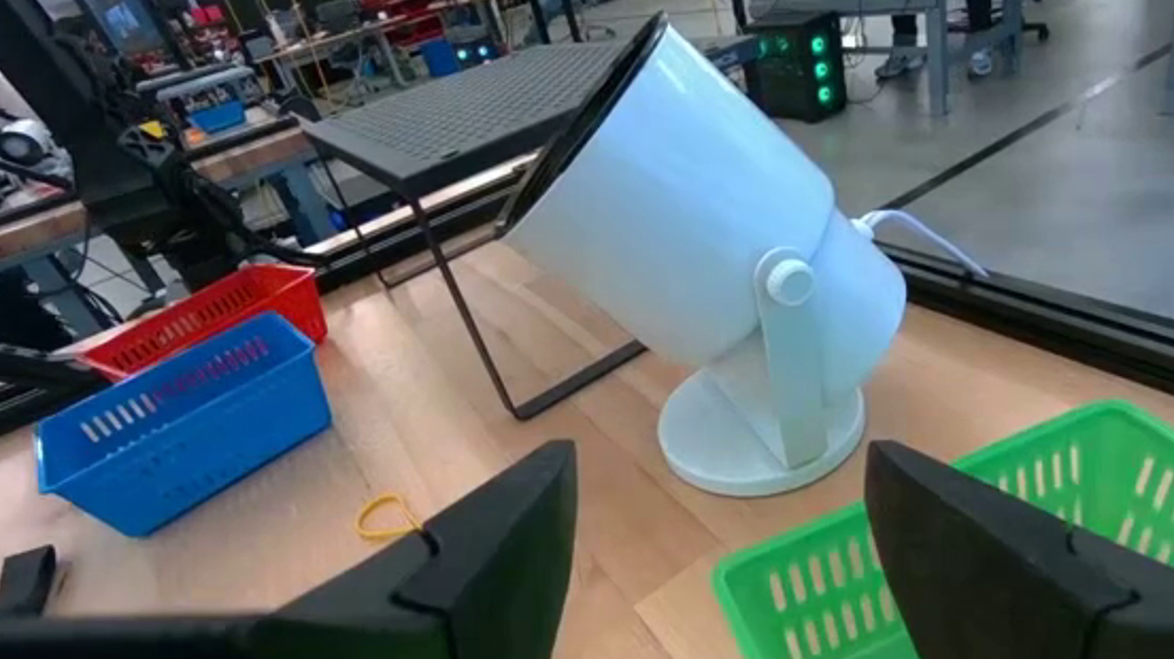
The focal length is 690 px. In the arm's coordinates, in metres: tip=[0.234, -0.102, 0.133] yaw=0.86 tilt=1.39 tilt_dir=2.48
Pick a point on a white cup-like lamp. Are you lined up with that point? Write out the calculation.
White cup-like lamp: at (671, 209)
Going straight down, the gripper lands: below the image
Offset right in the image ~ -0.011 m
Offset up in the image ~ 0.143 m
Image right, in the arm's axes = (cos(yaw), sin(yaw)) = (cos(0.86), sin(0.86)) = (0.652, 0.758)
Image up, in the arm's axes = (-sin(yaw), cos(yaw)) = (-0.758, 0.652)
Move = offset right * image right + offset up * image up = -0.011 * (0.652, 0.758) + 0.143 * (-0.758, 0.652) = (-0.116, 0.085) m
New position = tip + move = (0.234, -0.102) + (-0.116, 0.085) = (0.118, -0.017) m
Distance to move = sqrt((-0.116)**2 + 0.085**2) = 0.144 m
Lined up (within 0.02 m)? 0.144 >= 0.02, so no
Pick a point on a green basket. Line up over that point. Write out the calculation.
Green basket: at (1104, 466)
Going straight down, the gripper lands: below the image
Offset right in the image ~ 0.114 m
Offset up in the image ~ 0.099 m
Image right, in the arm's axes = (cos(yaw), sin(yaw)) = (cos(0.86), sin(0.86)) = (0.652, 0.758)
Image up, in the arm's axes = (-sin(yaw), cos(yaw)) = (-0.758, 0.652)
Move = offset right * image right + offset up * image up = 0.114 * (0.652, 0.758) + 0.099 * (-0.758, 0.652) = (-0.001, 0.151) m
New position = tip + move = (0.234, -0.102) + (-0.001, 0.151) = (0.233, 0.049) m
Distance to move = sqrt((-0.001)**2 + 0.151**2) = 0.151 m
Lined up to begin with (within 0.02 m)? 0.151 >= 0.02, so no
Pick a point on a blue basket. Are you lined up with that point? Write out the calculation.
Blue basket: at (160, 441)
Going straight down, the gripper lands: below the image
Offset right in the image ~ -0.327 m
Offset up in the image ~ 0.217 m
Image right, in the arm's axes = (cos(yaw), sin(yaw)) = (cos(0.86), sin(0.86)) = (0.652, 0.758)
Image up, in the arm's axes = (-sin(yaw), cos(yaw)) = (-0.758, 0.652)
Move = offset right * image right + offset up * image up = -0.327 * (0.652, 0.758) + 0.217 * (-0.758, 0.652) = (-0.378, -0.106) m
New position = tip + move = (0.234, -0.102) + (-0.378, -0.106) = (-0.144, -0.208) m
Distance to move = sqrt((-0.378)**2 + (-0.106)**2) = 0.393 m
Lined up (within 0.02 m)? 0.393 >= 0.02, so no
